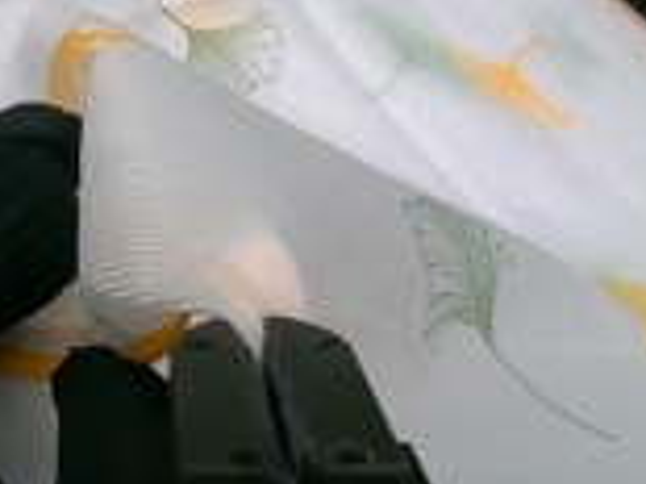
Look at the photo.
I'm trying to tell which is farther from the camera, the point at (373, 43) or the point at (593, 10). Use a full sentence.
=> Of the two, the point at (373, 43) and the point at (593, 10), the farther is the point at (593, 10).
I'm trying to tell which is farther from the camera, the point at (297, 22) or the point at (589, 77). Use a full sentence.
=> Of the two, the point at (297, 22) and the point at (589, 77), the farther is the point at (589, 77).
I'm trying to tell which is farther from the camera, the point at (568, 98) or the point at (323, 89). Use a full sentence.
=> Of the two, the point at (568, 98) and the point at (323, 89), the farther is the point at (568, 98).
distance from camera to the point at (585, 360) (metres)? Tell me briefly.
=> The depth at the point at (585, 360) is 0.299 meters.
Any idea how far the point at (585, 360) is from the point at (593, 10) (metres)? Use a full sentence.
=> In the real scene, the point at (585, 360) and the point at (593, 10) are separated by 0.206 meters, point to point.
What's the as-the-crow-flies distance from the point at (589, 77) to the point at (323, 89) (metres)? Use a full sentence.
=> Between the point at (589, 77) and the point at (323, 89), the distance is 0.135 meters.
